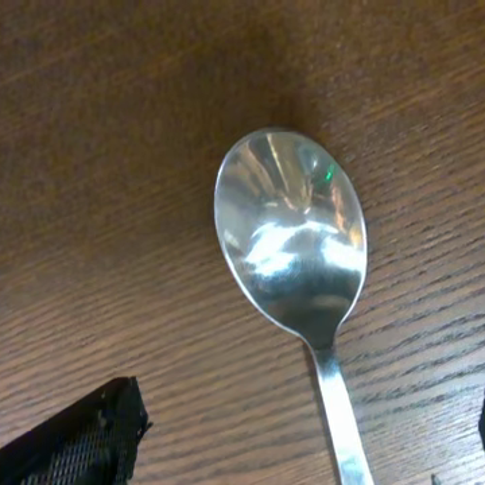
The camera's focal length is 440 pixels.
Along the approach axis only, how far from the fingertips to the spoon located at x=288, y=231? about 50 millimetres
